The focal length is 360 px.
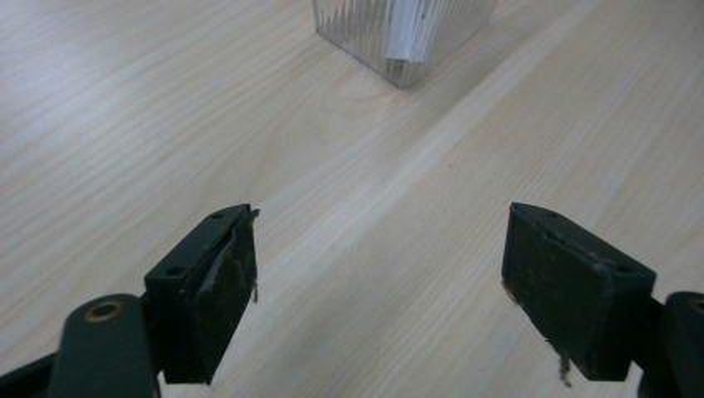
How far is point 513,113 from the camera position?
0.711 ft

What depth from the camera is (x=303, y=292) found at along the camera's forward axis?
15.9 cm

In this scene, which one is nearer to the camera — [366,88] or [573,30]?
[366,88]

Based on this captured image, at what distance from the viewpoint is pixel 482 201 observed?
0.19m

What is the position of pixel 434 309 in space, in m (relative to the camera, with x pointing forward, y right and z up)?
(0.159, 0.036, -0.049)

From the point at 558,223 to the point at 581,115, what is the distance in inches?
6.82

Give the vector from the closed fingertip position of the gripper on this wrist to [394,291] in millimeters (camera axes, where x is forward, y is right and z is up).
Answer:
(49, 9, -34)

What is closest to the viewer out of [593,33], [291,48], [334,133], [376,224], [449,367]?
[449,367]

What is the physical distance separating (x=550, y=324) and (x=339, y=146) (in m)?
0.14

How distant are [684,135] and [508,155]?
11.6 cm

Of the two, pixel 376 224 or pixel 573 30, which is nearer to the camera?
pixel 376 224

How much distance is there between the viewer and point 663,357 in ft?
0.20

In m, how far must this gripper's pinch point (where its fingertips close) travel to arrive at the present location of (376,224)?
0.06

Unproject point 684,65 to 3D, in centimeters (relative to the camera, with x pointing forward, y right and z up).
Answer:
(24.7, 22.9, 9.2)

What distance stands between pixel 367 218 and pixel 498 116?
10.6 centimetres

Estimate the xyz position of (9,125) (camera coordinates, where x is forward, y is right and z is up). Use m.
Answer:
(0.192, -0.184, 0.040)

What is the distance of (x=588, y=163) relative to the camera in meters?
0.20

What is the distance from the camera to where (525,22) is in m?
0.26

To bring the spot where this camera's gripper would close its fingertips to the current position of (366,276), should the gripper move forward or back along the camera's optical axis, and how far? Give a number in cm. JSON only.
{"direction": "forward", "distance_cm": 5.1}

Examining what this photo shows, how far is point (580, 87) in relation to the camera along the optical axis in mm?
231

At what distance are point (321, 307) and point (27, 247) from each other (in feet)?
0.45

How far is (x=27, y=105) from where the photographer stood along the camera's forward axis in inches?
7.85

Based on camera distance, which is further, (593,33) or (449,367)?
(593,33)

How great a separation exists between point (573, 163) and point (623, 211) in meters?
0.04

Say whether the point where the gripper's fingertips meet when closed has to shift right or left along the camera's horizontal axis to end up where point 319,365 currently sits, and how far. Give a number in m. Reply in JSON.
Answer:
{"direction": "left", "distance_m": 0.023}

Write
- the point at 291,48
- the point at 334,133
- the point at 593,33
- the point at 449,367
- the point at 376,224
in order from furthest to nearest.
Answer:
the point at 593,33
the point at 291,48
the point at 334,133
the point at 376,224
the point at 449,367

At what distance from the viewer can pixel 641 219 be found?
0.613 feet
